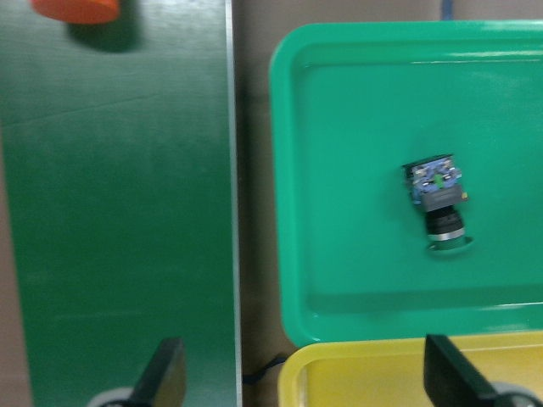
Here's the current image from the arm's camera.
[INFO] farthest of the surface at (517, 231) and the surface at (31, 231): surface at (517, 231)
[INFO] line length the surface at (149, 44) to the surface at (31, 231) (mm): 144
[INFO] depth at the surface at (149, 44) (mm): 244
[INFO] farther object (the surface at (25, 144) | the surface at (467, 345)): surface at (467, 345)
